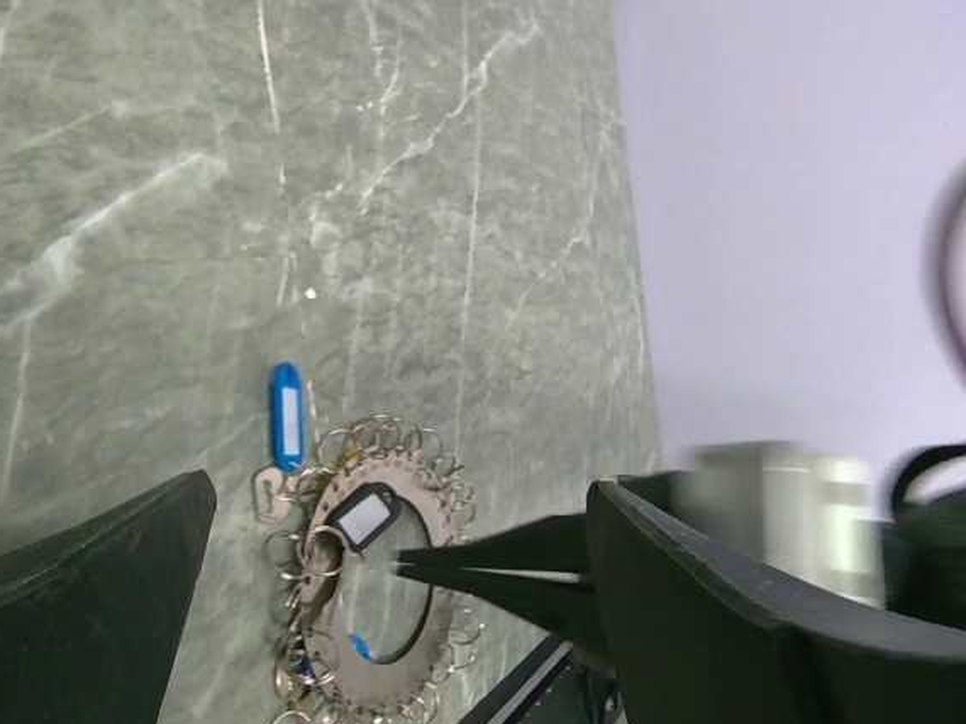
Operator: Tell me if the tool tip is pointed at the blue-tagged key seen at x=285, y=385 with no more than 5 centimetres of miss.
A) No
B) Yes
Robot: A) No
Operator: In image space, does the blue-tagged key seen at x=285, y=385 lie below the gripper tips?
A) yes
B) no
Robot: B) no
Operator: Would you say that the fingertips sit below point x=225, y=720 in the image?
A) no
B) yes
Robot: A) no
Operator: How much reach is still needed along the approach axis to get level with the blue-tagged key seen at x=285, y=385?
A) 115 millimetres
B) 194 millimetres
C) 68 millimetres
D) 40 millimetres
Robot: A) 115 millimetres
